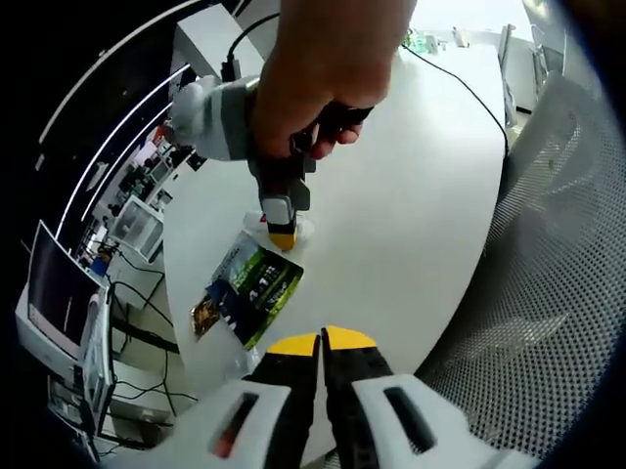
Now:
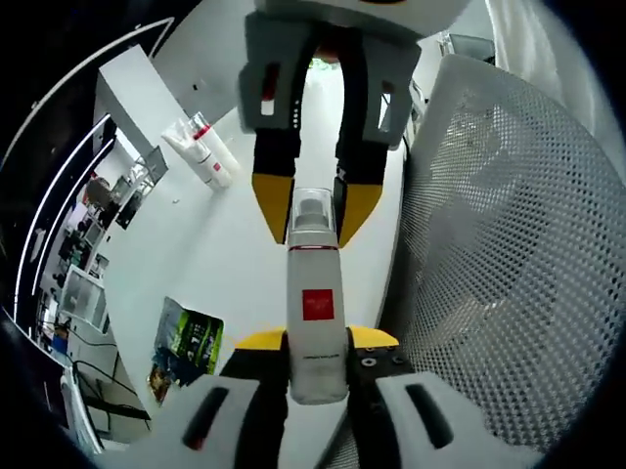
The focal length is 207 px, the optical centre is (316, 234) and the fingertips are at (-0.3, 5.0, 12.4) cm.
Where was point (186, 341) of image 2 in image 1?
[252, 280]
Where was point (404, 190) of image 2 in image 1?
[501, 187]
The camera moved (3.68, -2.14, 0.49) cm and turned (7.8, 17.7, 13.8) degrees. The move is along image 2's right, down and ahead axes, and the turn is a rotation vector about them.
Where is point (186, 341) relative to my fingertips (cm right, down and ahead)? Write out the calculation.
In image 1: (252, 280)
Lens distortion: too large to triangulate
Depth: about 20.6 cm
Right of the camera: about -17.3 cm
Down from the camera: about 14.1 cm
From the fingertips = (right, down, depth) - fingertips = (-17.3, 14.1, 20.6) - (-0.3, 5.0, 12.4) = (-17.0, 9.1, 8.2) cm
Is that point where the fingertips would close? no
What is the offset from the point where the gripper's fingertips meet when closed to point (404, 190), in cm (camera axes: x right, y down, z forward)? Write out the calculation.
In image 1: (501, 187)
Lens distortion: too large to triangulate
Depth: about 23.0 cm
Right of the camera: about 10.6 cm
Down from the camera: about -5.4 cm
From the fingertips = (right, down, depth) - fingertips = (10.6, -5.4, 23.0) - (-0.3, 5.0, 12.4) = (10.9, -10.4, 10.6) cm
Is that point where the fingertips would close? no
